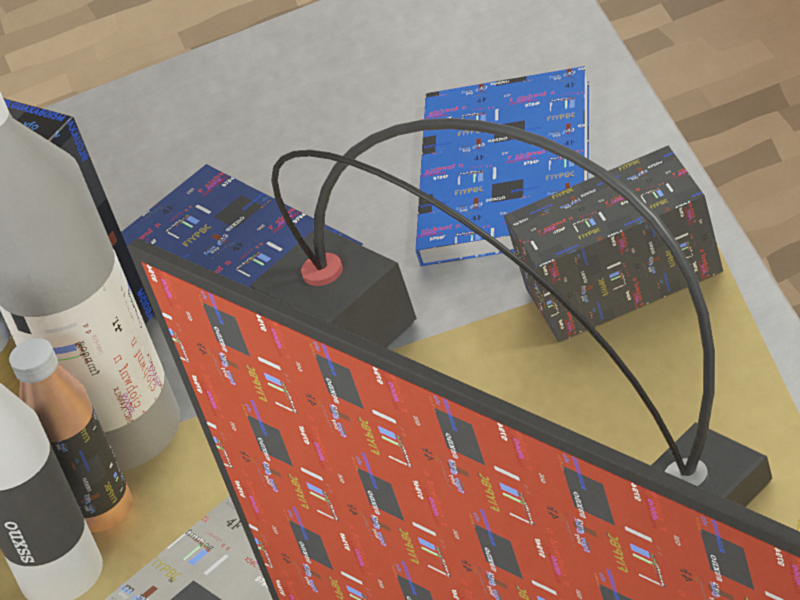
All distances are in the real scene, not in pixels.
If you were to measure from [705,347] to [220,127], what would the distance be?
2.031ft

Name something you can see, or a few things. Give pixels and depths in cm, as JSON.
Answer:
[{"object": "bottle", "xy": [73, 434], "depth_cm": 213.0}, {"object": "box", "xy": [613, 242], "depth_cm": 217.5}]

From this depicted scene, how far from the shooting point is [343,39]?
2.55 m

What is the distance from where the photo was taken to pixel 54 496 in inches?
82.47

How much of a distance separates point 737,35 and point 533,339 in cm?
152.0

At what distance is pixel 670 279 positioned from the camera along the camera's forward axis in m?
2.21

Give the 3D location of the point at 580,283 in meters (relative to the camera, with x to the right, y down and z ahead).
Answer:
(0.126, -0.012, 2.187)

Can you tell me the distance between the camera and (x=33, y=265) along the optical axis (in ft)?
6.89

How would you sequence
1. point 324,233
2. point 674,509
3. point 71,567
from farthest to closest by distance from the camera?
1. point 324,233
2. point 71,567
3. point 674,509

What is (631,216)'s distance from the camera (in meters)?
2.18

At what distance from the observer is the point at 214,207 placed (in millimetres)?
2404

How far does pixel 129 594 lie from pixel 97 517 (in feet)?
0.27

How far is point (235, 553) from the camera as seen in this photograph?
2.12 m

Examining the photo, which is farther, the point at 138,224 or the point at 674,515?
the point at 138,224

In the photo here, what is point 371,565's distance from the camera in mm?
1779

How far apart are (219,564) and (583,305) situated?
31.8 cm

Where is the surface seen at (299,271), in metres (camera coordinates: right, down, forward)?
(-0.072, -0.021, 2.249)

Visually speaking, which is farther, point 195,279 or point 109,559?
point 109,559
